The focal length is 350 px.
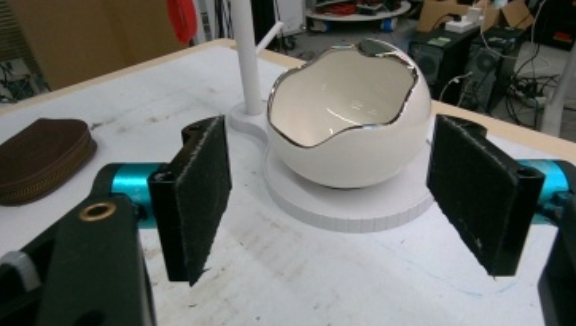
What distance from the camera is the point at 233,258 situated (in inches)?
10.30

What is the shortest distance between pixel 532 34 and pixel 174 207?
2.877m

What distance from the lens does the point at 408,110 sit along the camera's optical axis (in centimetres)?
23.1

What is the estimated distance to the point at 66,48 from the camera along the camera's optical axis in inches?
69.55

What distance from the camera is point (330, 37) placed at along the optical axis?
9.258 ft

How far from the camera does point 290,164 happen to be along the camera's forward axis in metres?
0.278

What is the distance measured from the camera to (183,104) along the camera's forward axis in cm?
48.2

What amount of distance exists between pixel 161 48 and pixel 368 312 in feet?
6.740

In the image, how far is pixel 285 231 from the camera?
0.278 m

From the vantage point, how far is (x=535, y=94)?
168.9 centimetres

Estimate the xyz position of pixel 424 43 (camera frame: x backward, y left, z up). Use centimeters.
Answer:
(-149.1, -60.1, 52.7)

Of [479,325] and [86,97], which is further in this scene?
[86,97]

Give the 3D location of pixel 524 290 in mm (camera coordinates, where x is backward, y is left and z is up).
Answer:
(-220, -155, -84)

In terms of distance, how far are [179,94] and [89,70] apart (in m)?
1.670

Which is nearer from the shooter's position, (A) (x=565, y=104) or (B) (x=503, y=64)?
(B) (x=503, y=64)

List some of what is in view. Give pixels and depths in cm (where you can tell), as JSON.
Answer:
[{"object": "white egg-shaped bowl", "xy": [347, 120]}, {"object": "post", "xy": [247, 40], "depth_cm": 36.3}]

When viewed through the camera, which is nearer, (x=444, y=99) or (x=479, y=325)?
(x=479, y=325)

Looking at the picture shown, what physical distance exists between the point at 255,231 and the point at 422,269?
0.423 feet
